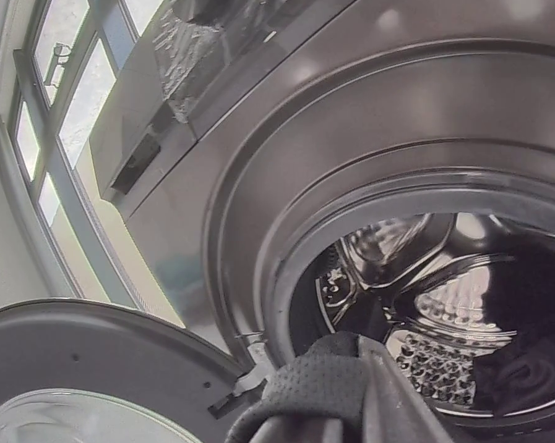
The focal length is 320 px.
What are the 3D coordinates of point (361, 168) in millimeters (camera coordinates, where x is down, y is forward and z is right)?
(-31, 184, 49)

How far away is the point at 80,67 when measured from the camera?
1839mm

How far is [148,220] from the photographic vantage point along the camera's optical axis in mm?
339

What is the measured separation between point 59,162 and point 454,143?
3.053m

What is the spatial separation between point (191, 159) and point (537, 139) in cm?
23.6

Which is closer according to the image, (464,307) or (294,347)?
(294,347)

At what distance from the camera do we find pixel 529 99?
110 millimetres

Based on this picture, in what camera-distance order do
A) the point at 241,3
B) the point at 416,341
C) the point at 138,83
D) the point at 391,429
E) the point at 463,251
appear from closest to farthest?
1. the point at 391,429
2. the point at 241,3
3. the point at 138,83
4. the point at 463,251
5. the point at 416,341

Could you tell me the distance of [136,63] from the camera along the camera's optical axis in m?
0.263

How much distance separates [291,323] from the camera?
0.284 m

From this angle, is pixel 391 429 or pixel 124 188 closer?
pixel 391 429

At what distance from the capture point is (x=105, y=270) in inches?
97.31

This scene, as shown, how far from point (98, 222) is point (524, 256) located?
2.691 meters

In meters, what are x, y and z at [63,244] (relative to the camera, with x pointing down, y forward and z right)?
(0.279, 2.955, -2.091)

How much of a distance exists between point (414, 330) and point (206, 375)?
1.335 feet

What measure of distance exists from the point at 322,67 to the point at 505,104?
98 mm

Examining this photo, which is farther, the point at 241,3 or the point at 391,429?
the point at 241,3

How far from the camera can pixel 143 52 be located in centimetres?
25.1

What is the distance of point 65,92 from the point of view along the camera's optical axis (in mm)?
2072

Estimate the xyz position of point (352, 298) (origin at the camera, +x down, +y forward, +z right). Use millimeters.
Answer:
(148, 597, 137)

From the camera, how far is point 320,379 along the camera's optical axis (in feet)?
0.254

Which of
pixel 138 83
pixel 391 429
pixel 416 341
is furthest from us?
pixel 416 341

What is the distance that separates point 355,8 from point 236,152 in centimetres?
12.7
